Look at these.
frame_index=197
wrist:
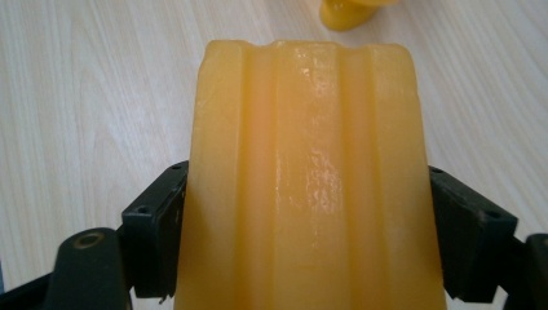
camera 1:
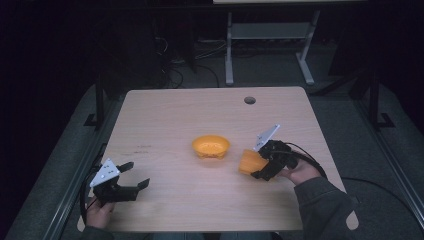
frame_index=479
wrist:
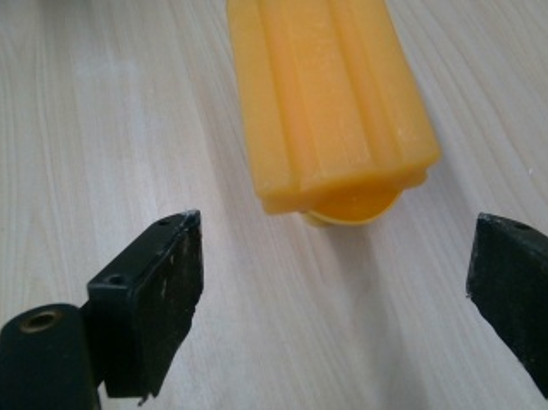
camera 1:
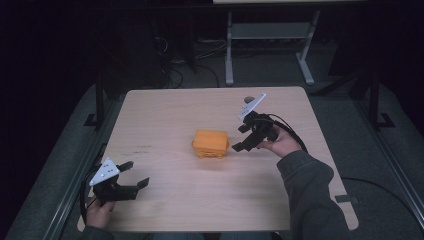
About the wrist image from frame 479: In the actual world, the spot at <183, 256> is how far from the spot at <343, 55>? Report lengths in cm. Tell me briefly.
approx 11.4 cm

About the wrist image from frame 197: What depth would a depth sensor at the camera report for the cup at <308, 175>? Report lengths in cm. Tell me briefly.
Estimated at 7.6 cm.

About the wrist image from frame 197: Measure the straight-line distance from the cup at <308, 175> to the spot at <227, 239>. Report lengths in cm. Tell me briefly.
roughly 2.7 cm

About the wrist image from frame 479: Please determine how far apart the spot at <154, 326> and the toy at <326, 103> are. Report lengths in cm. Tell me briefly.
About 10.7 cm, straight-line.

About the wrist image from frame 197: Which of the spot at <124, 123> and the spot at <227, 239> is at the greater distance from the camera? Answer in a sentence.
The spot at <124, 123> is the farther one.

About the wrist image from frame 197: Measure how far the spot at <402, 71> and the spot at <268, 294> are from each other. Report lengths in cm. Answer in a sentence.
My estimate is 7.4 cm.

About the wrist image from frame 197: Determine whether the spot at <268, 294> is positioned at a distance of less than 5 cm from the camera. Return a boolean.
False

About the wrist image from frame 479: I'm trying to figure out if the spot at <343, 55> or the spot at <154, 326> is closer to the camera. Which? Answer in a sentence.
I'd say the spot at <154, 326>.

